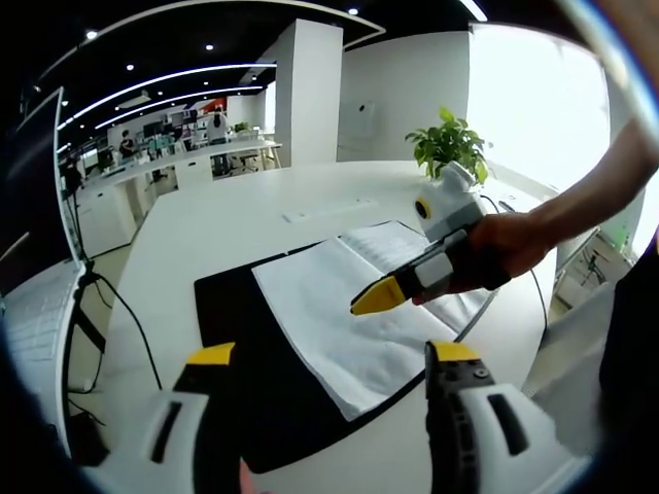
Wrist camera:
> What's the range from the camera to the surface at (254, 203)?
628 millimetres
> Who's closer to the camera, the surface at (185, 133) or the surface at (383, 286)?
the surface at (383, 286)
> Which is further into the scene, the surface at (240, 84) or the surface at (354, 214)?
the surface at (240, 84)
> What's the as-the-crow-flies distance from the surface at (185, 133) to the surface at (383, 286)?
5156 millimetres
